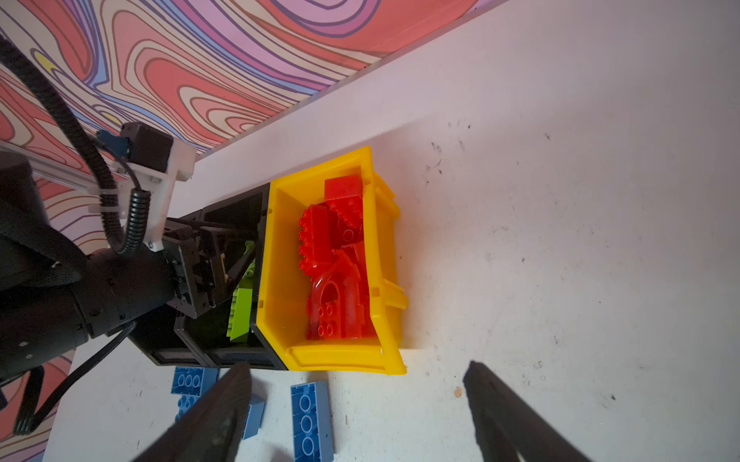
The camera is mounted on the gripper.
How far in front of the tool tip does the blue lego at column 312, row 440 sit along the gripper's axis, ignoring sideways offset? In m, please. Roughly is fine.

0.07 metres

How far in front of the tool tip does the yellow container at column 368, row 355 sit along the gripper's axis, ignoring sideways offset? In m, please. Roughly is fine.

0.09 metres

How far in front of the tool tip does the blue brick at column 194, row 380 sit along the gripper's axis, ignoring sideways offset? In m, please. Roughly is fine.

0.16 metres

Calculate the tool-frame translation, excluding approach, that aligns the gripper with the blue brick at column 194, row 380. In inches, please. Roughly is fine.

8 inches left; 9 inches down

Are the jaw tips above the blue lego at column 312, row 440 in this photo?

yes

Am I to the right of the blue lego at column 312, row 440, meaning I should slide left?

yes

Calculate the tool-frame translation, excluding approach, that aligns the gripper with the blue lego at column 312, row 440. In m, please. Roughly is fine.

0.04 metres left; 0.18 metres down

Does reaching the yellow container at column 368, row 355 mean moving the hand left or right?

right

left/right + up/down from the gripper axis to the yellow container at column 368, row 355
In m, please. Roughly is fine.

0.01 metres right; 0.10 metres down

